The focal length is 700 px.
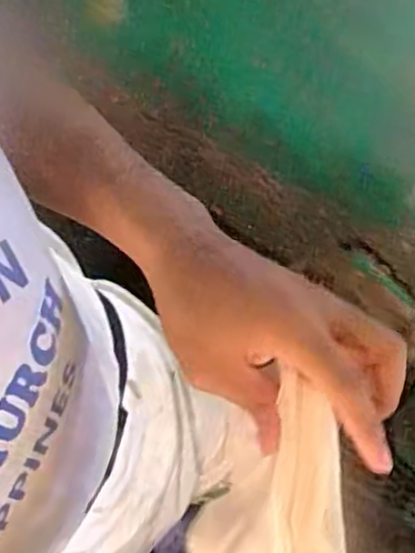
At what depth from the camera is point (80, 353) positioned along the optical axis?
0.422m

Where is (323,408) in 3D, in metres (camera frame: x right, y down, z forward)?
(0.062, 0.071, 0.369)

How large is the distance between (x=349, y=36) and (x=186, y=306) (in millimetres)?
512

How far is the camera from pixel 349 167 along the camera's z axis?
699 mm

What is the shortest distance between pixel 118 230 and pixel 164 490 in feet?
1.093

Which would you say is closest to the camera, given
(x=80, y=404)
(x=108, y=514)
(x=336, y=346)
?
(x=336, y=346)

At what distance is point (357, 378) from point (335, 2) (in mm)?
580

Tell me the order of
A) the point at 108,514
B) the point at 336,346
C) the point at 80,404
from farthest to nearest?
the point at 108,514 > the point at 80,404 > the point at 336,346

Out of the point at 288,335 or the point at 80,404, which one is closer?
the point at 288,335

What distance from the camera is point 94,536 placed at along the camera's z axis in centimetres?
58.8

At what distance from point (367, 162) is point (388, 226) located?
0.070 metres

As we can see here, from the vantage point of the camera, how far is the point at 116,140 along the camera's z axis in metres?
0.431

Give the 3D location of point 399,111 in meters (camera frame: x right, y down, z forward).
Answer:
(0.202, -0.174, 0.722)

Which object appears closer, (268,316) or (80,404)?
(268,316)

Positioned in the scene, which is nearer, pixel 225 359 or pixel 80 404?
pixel 225 359

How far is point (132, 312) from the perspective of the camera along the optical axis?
2.134 ft

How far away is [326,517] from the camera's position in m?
0.365

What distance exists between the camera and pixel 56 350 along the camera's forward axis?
0.376 m

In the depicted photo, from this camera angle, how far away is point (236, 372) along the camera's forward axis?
0.379 meters

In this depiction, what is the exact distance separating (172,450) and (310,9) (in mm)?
508

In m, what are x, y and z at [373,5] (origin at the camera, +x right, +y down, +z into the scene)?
(0.187, -0.305, 0.774)

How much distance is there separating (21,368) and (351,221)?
0.429 meters

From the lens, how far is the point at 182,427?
0.676m
